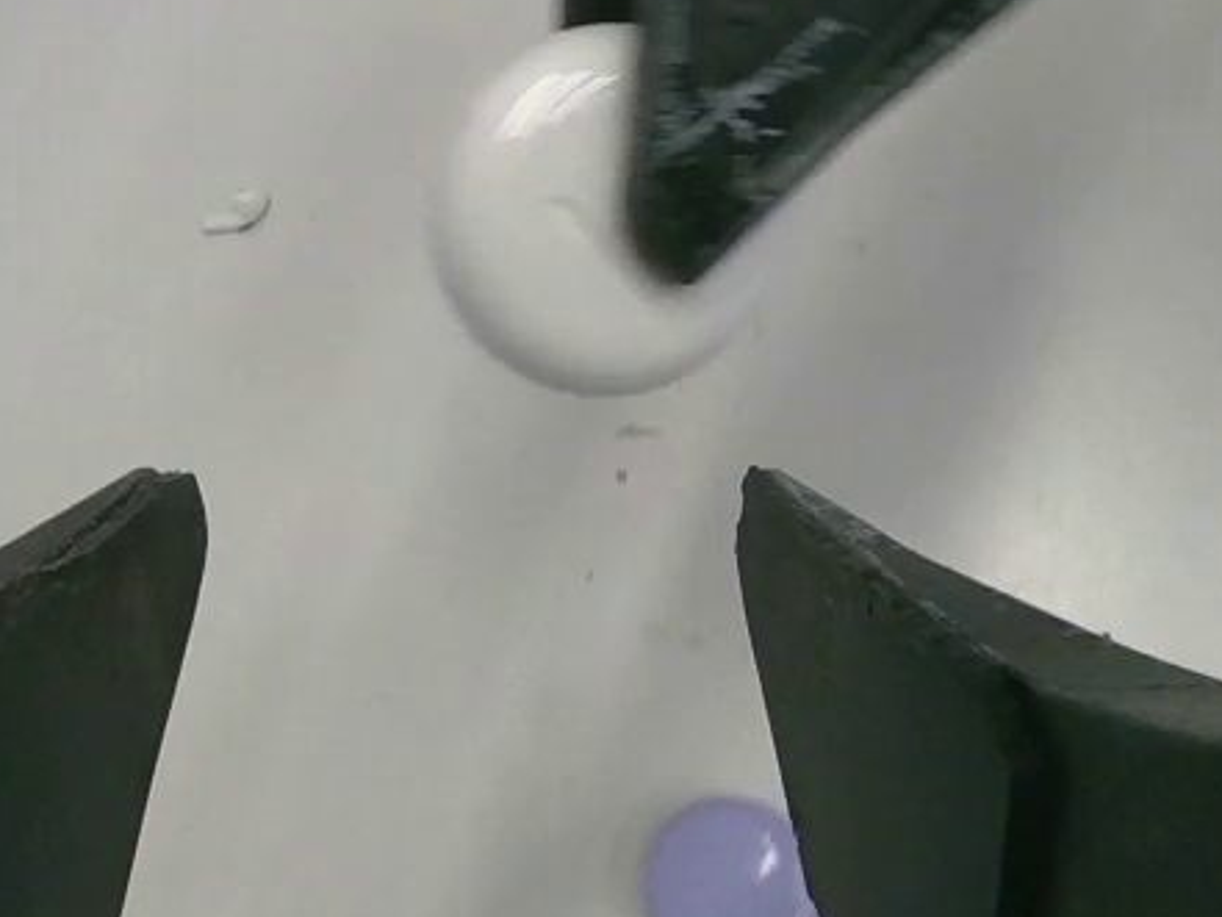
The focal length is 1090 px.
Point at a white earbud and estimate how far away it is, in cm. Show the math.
Position in the image: (544, 278)
Endpoints: (499, 78), (657, 386)
Span in pixels = √((657 - 499)² + (386 - 78)²) = 346 px
Actual span ≈ 4.4 cm
Depth = focal length · actual span / span in pixels = 1090 · 4.4 / 346 = 13.9 cm
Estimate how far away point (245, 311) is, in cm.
45.3
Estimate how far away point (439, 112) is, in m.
0.457
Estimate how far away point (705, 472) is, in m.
0.357
